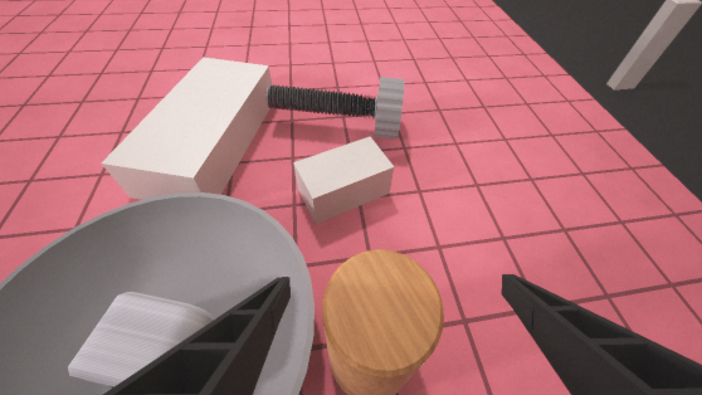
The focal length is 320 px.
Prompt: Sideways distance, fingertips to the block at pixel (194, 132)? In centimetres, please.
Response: 12.5 cm left

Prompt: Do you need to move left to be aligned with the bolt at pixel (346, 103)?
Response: Yes

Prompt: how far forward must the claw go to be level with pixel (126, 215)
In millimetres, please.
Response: Around 68 mm

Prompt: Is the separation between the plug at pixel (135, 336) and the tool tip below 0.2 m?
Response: Yes

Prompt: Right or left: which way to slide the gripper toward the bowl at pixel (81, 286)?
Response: Left

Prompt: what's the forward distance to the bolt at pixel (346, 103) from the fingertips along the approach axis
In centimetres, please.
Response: Around 14.9 cm

